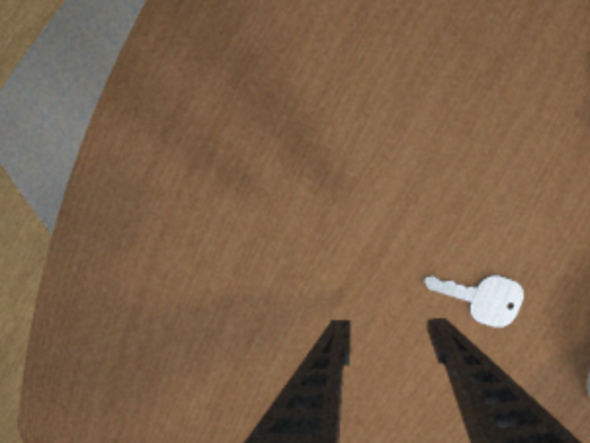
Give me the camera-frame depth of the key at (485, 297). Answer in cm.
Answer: 19.8 cm
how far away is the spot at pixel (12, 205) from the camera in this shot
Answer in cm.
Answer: 110.1 cm
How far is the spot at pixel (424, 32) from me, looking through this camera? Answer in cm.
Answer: 18.4 cm
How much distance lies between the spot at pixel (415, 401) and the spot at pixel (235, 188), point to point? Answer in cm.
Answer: 14.2 cm
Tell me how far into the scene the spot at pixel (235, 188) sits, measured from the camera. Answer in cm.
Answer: 20.9 cm
